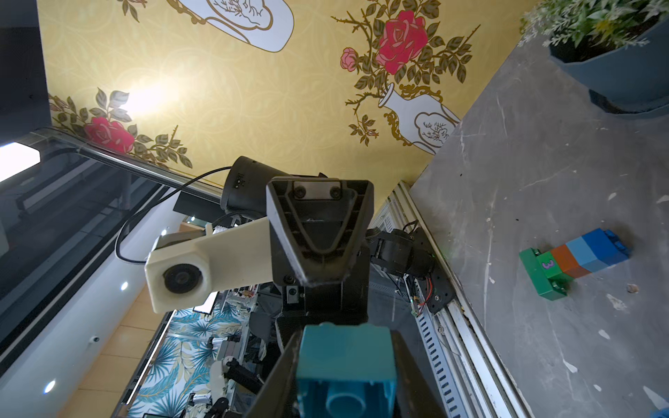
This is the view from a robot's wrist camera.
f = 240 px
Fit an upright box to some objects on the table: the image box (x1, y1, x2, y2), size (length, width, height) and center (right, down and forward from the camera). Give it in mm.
- green toy block: [519, 248, 567, 300]; [62, 24, 32]; [297, 87, 325] mm
- green toy block: [537, 251, 574, 282]; [32, 18, 33]; [304, 78, 315] mm

